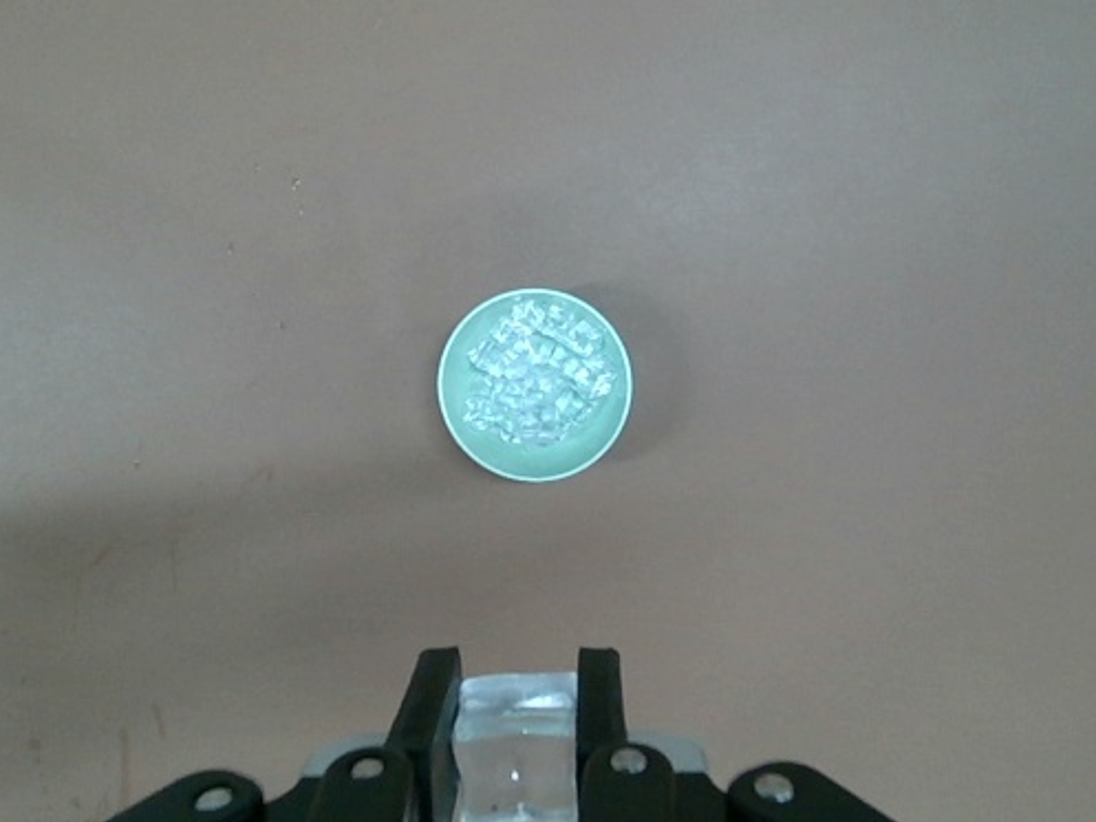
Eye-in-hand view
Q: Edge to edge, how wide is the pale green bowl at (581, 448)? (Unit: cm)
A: 13.6
